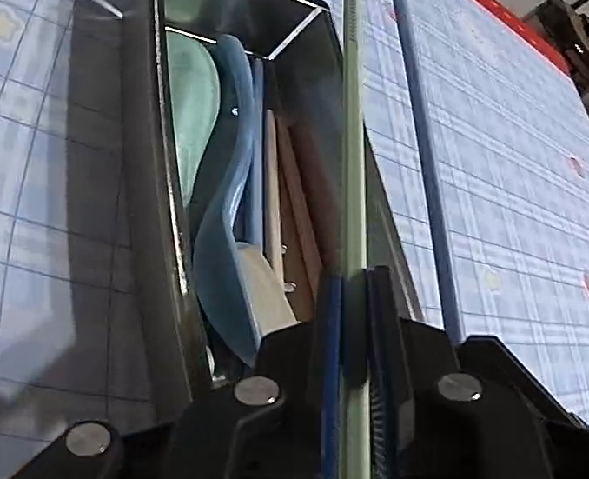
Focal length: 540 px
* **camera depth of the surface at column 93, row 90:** 7.5 in.
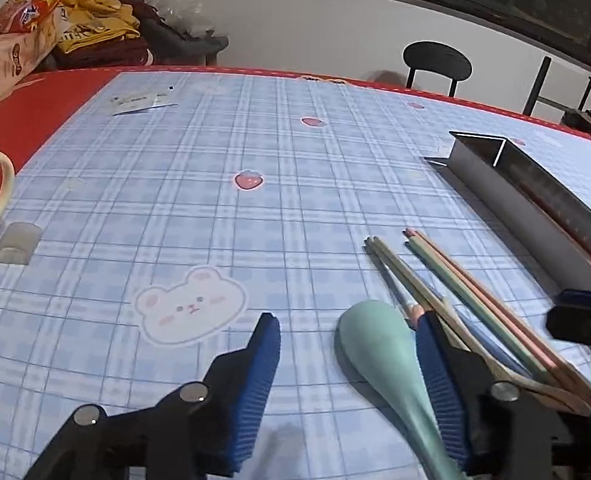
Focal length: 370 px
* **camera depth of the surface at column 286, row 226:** 11.0 in.
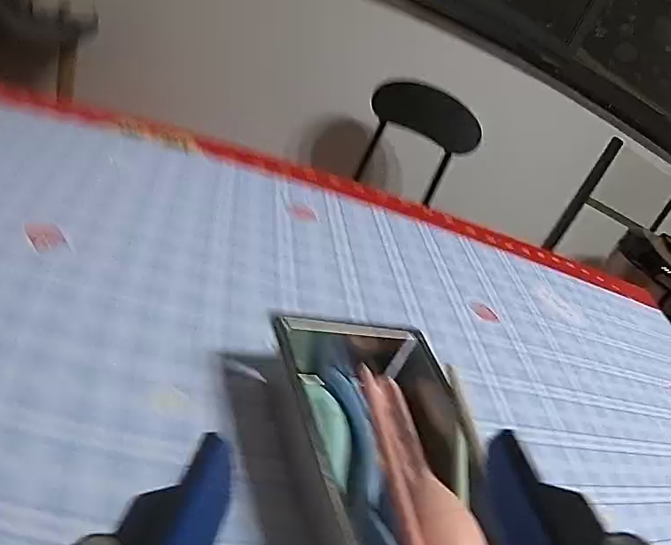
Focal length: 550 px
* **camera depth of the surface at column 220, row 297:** 13.4 in.
